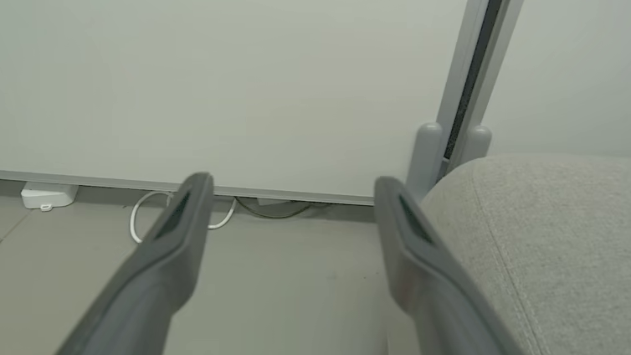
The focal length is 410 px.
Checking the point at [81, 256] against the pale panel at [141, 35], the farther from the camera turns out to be the point at [81, 256].
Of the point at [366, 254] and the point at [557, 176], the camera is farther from the point at [366, 254].
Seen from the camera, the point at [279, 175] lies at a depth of 74.0 cm.
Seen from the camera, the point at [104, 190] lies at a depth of 84.3 cm.
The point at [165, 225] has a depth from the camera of 8.5 cm.
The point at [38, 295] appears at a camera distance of 61.9 cm.
